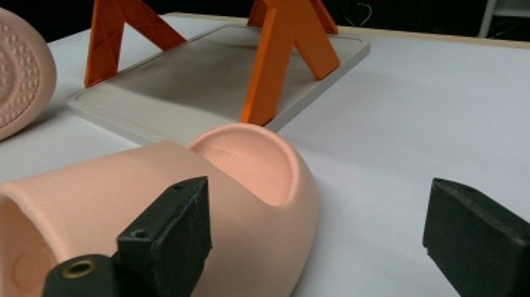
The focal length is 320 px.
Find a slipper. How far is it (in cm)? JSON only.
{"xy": [14, 59], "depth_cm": 28.9}
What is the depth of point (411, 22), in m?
1.54
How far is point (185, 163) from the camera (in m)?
0.14
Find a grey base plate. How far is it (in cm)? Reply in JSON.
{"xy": [174, 96], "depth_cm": 31.5}
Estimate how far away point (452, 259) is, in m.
0.09
